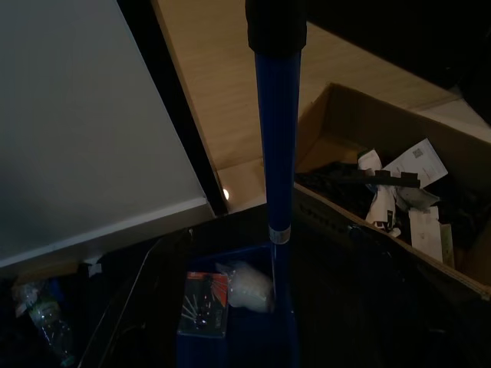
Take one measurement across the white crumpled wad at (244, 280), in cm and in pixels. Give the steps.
Physical span ≈ 8.6 cm
Edges: (244, 261), (244, 307)
Span in the image = 307 − 261 = 46 px
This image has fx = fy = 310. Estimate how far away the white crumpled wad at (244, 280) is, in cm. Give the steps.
Depth = focal length × physical span ÷ span in the image = 310 × 8.6 ÷ 46 = 58.0 cm
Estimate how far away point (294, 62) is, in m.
0.10
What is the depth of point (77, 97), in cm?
40.5
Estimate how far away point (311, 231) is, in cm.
69.6
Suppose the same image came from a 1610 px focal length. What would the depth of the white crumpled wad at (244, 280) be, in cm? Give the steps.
Depth = focal length × physical span ÷ span in the image = 1610 × 8.6 ÷ 46 = 301.0 cm
